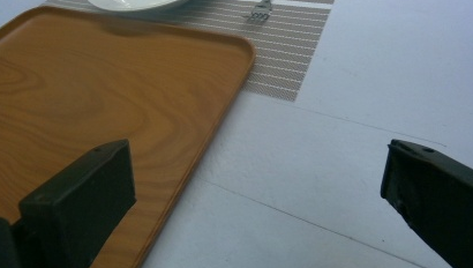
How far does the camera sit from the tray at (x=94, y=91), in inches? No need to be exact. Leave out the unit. 10
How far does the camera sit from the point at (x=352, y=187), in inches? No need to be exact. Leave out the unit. 7
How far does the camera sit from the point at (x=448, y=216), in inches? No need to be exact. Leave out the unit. 3
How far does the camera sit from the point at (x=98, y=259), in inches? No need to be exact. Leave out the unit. 7
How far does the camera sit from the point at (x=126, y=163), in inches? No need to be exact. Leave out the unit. 3
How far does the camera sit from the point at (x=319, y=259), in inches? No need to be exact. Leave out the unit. 6
